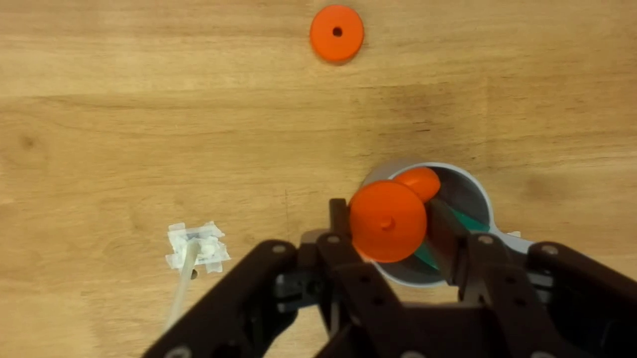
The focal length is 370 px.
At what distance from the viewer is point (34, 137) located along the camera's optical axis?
26.2 centimetres

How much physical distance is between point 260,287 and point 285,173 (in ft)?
0.61

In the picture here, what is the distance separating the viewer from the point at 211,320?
0.09 meters

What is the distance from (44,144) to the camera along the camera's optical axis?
0.866ft

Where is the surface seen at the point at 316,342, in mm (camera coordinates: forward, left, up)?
(323, 3, -143)

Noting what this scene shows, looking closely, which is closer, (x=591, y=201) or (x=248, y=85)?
(x=248, y=85)

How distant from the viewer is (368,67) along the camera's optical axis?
0.876 ft

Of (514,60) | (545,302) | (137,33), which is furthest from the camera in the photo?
(514,60)

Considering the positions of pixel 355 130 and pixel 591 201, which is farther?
pixel 591 201

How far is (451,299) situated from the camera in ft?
1.05

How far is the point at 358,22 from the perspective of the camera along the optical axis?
0.25 meters

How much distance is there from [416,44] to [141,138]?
21.3 centimetres

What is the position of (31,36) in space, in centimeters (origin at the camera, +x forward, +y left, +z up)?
(24.6, 19.4, 9.7)

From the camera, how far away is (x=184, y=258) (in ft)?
0.96

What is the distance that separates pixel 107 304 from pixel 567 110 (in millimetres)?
399

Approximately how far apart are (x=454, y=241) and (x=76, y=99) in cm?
26.6

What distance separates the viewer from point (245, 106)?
0.27 metres
